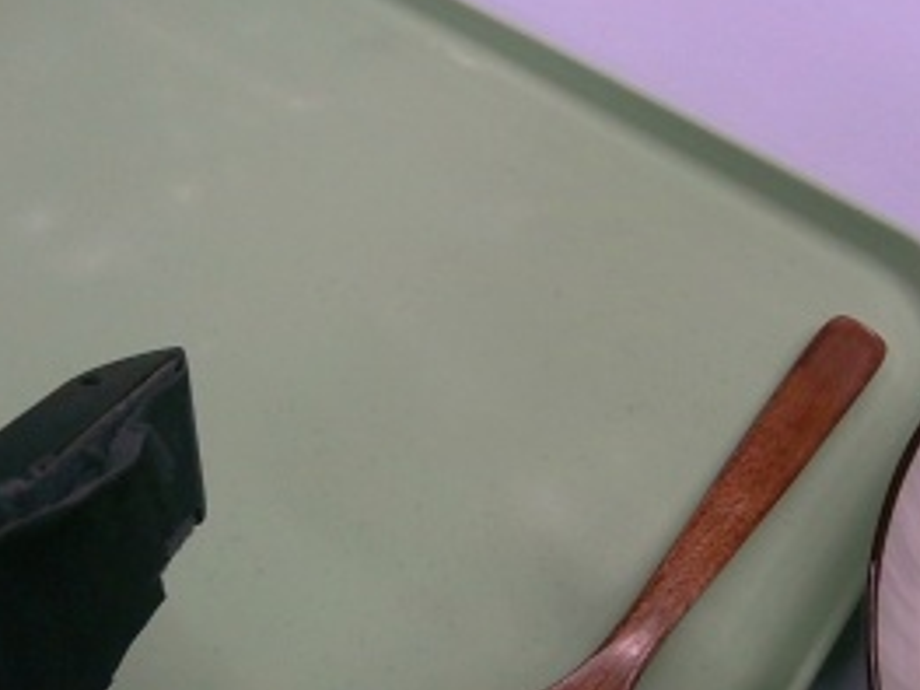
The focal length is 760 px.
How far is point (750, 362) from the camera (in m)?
0.189
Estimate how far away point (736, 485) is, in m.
0.167
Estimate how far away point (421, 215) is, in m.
0.218
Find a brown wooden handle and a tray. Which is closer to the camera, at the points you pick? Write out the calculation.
Brown wooden handle: at (823, 383), depth: about 18.0 cm
Tray: at (148, 131), depth: about 24.1 cm
Comparison: 18.0 < 24.1
Answer: brown wooden handle
